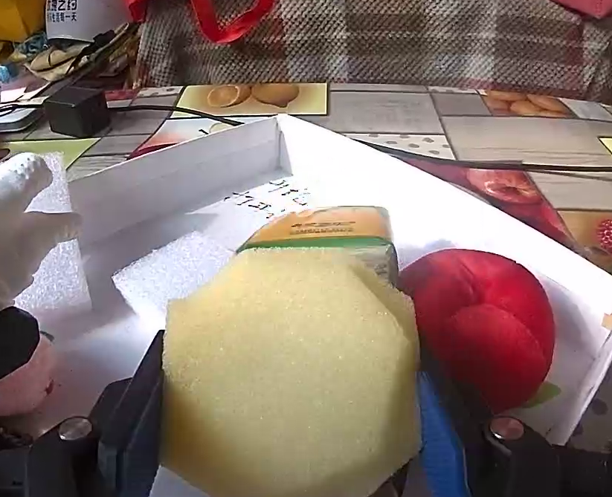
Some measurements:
Input: The yellow sponge at (289, 372) or the shallow white tray at (282, 145), farther from camera?
(A) the yellow sponge (B) the shallow white tray
Output: B
Input: need distance the shallow white tray at (282, 145) to the surface at (203, 301)
(A) 9 inches (B) 6 inches
Output: A
Input: I need to know: is the red plush fruit at (482, 320) over 3 inches from the camera?
(A) No (B) Yes
Output: B
Input: Tell me: the surface at (203, 301) or the checked blanket-covered seat at (393, 38), which is nearer the camera?
(A) the surface at (203, 301) (B) the checked blanket-covered seat at (393, 38)
Output: A
Input: Who is nearer to the camera, the surface at (218, 353) or the surface at (330, 88)?
(A) the surface at (330, 88) (B) the surface at (218, 353)
Output: B
Input: Need the farther of the surface at (521, 391) and the surface at (280, 341) from the camera.
(A) the surface at (521, 391) (B) the surface at (280, 341)
Output: A
Input: Is the surface at (294, 301) in front of the surface at (550, 431), as seen from the camera?
(A) No (B) Yes
Output: B
